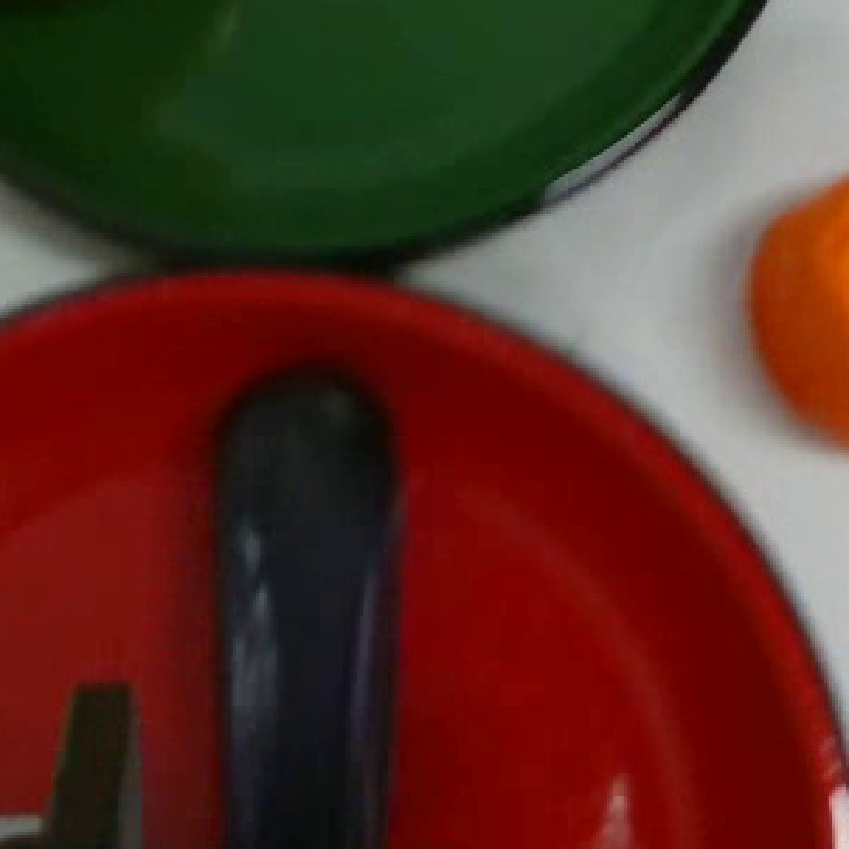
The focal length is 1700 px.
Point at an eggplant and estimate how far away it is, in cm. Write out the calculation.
Location: (307, 611)
Endpoints: (220, 669), (392, 669)
Span in the image = 392 - 220 = 172 px
True span ≈ 3.5 cm
Distance = focal length · true span / span in the image = 1700 · 3.5 / 172 = 34.6 cm
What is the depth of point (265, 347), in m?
0.35
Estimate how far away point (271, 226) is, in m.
0.36
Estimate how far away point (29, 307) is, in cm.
35.0
